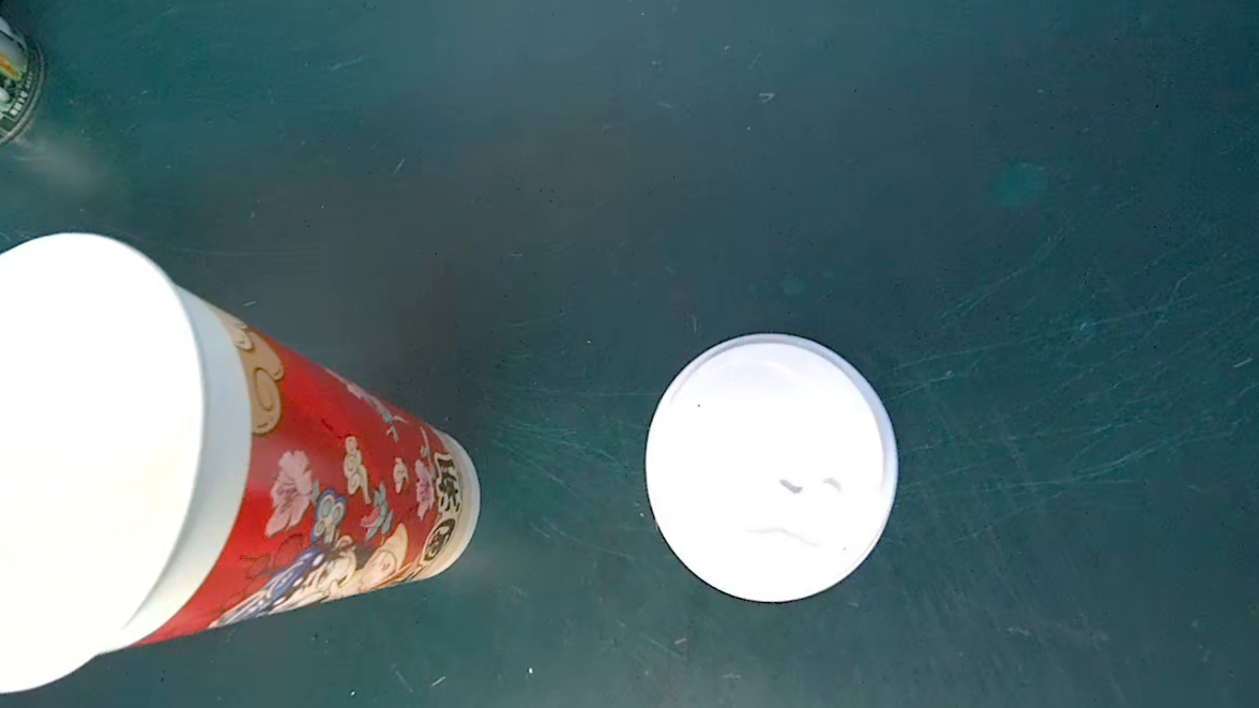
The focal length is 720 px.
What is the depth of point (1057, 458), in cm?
25.0
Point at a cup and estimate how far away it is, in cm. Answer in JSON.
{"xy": [127, 477], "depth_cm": 14.4}
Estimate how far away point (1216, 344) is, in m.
0.244
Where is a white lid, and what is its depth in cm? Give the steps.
Location: (770, 441)
Edge pixels: (646, 467), (896, 467)
Span in the image = 896 − 646 = 250 px
Actual span ≈ 8.8 cm
Depth = focal length × actual span / span in the image = 720 × 8.8 / 250 = 25.3 cm
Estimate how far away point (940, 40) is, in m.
0.290
